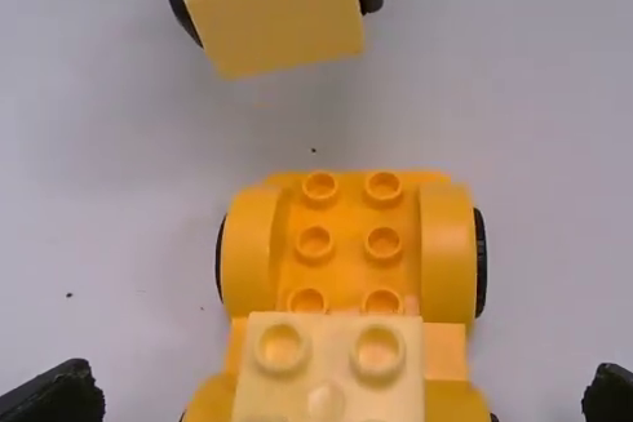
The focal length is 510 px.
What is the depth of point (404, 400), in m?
0.081
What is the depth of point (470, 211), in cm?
10.9
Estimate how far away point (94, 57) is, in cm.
20.9
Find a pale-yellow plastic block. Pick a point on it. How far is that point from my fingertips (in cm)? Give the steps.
Where the fingertips would meet: at (340, 390), depth: about 9.5 cm
Pale-yellow plastic block: at (328, 412), depth: about 8.0 cm
Ahead = object depth - fingertip depth = 8.0 - 9.5 = -1.5 cm
Right of the fingertips: about -0.2 cm
Down from the fingertips: about -0.2 cm
Total distance = sqrt(ahead^2 + right^2 + down^2) = sqrt((-1.5)^2 + (-0.2)^2 + (-0.2)^2) = 1.5 cm
